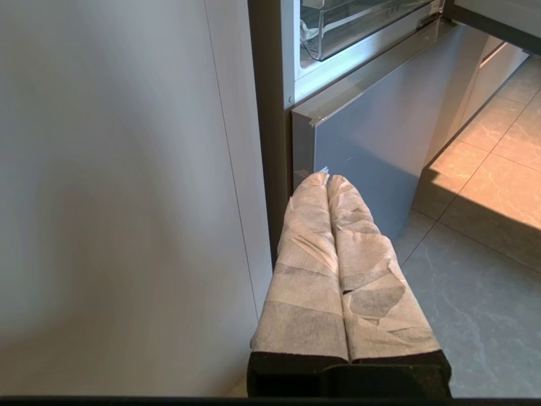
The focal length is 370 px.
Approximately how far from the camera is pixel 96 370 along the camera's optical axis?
1.798ft

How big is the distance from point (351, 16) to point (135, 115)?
44.2 centimetres

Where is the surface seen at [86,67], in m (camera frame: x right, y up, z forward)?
(-0.167, 0.124, 0.347)

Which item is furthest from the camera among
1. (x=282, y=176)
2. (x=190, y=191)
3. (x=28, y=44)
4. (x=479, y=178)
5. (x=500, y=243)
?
(x=479, y=178)

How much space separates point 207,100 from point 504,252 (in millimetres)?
1259

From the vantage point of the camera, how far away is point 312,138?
0.560m

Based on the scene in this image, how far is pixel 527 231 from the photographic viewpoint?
4.362 feet

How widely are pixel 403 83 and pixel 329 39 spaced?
217 millimetres

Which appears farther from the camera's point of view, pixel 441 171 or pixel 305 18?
pixel 441 171

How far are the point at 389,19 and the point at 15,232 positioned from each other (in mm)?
697

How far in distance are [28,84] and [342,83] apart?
0.462 m

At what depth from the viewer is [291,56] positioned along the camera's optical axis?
1.735ft

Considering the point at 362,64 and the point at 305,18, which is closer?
the point at 305,18

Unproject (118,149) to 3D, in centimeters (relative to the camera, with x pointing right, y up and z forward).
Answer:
(-16.4, 5.8, 41.0)

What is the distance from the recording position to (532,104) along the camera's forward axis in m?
1.916

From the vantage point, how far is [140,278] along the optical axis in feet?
1.741

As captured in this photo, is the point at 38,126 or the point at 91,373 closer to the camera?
the point at 38,126

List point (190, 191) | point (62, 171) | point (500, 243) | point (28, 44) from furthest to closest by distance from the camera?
point (500, 243), point (190, 191), point (62, 171), point (28, 44)

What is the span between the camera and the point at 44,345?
0.457m

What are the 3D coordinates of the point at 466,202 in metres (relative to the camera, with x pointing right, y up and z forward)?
(0.797, 0.004, 1.449)

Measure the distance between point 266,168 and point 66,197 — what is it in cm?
35.7

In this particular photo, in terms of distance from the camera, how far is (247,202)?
2.135 ft

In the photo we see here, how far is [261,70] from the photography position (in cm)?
54.6
